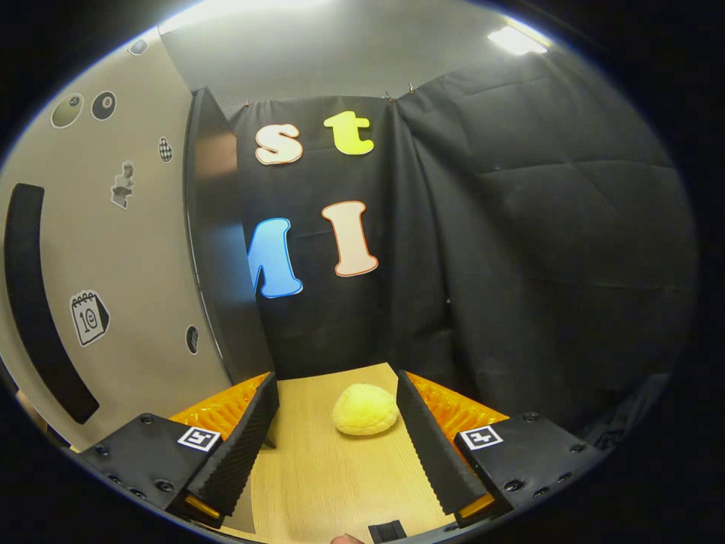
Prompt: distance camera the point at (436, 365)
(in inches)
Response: Approx. 32.4 inches.

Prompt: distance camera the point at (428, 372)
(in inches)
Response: Approx. 32.8 inches.

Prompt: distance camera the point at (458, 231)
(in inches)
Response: Approx. 28.9 inches.

